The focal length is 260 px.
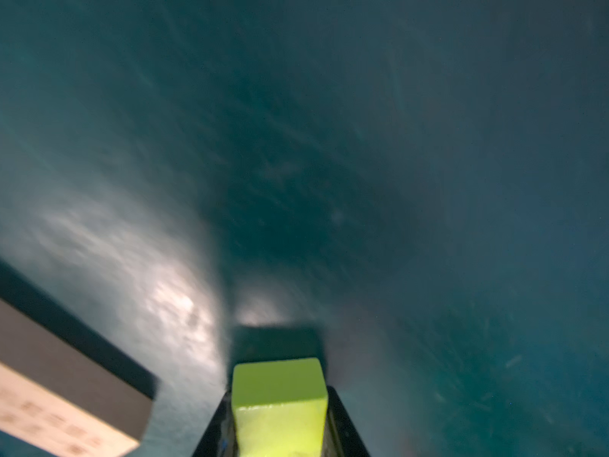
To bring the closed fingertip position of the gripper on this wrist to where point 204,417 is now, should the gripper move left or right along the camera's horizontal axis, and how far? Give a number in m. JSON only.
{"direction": "left", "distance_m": 0.031}

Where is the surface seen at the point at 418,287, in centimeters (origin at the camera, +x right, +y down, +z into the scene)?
(3.5, 1.8, 8.4)

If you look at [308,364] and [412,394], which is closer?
[308,364]

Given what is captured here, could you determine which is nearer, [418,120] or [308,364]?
[418,120]

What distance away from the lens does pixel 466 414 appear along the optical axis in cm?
11.8

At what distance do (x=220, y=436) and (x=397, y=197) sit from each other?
0.08m

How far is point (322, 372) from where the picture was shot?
85mm

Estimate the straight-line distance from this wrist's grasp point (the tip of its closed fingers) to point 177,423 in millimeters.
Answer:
46

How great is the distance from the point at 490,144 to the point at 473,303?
49 mm

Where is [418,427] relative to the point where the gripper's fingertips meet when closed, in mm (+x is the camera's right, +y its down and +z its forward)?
(60, 30, 24)

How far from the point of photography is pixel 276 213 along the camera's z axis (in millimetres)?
67

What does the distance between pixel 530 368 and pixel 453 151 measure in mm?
98

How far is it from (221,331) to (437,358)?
80 millimetres

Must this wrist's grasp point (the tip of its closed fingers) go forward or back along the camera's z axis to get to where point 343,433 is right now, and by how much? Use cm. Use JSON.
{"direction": "back", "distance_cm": 2.4}

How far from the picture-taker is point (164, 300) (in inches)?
2.83

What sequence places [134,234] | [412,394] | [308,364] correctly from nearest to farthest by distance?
1. [134,234]
2. [308,364]
3. [412,394]

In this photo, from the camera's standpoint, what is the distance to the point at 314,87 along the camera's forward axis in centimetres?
5.7

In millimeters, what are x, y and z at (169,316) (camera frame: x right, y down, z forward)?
(-42, 25, 74)

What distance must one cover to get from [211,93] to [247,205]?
0.081 feet

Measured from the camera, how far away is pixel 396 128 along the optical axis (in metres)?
0.06

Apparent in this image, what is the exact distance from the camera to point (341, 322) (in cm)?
8.5

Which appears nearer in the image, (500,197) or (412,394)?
(500,197)

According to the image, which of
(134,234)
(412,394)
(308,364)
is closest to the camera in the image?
(134,234)

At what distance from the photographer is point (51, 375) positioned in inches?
2.57

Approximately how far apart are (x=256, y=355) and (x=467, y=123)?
0.09m

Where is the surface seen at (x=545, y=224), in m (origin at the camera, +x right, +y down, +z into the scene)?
(0.069, -0.001, 0.082)

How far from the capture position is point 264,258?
0.07 meters
